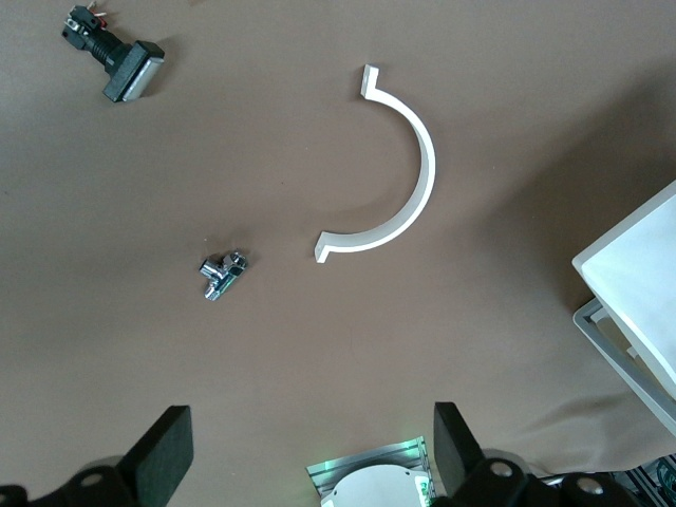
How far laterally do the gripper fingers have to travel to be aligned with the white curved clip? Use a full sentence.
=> The side offset from the fingertips to the white curved clip works out to 0.027 m right.
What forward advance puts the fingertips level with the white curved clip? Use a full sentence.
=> Along where the gripper points, the separation between its tips and the white curved clip is 0.264 m.
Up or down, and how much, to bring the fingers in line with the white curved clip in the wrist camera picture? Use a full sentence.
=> The gripper-frame vertical offset from the gripper line to the white curved clip comes out to 0.055 m up.
